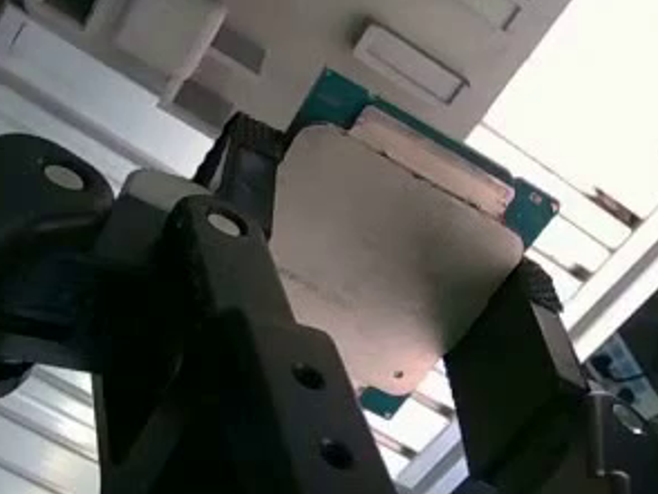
So how far away from us is the spot at (269, 171) in this picture? Give it in cm. Roughly is fine. -> 14 cm
the spot at (52, 202) or the spot at (77, 490) nearer to camera -> The spot at (52, 202)
Range to the spot at (128, 157)? Give it in cm. Roughly is fine. -> 46 cm
How far away from the viewer does the spot at (108, 171) sit? Give it in cm. Roughly is fine. -> 47 cm
Distance of the spot at (292, 242) from the lens? Give it in cm. Roughly is fine. -> 15 cm
Checking: how far is the spot at (473, 405) from my camera right now? Give it in cm. Roughly is fine. -> 14 cm
how far away is the spot at (128, 157) from the spot at (52, 202)
Give it in cm. Roughly is fine. -> 37 cm
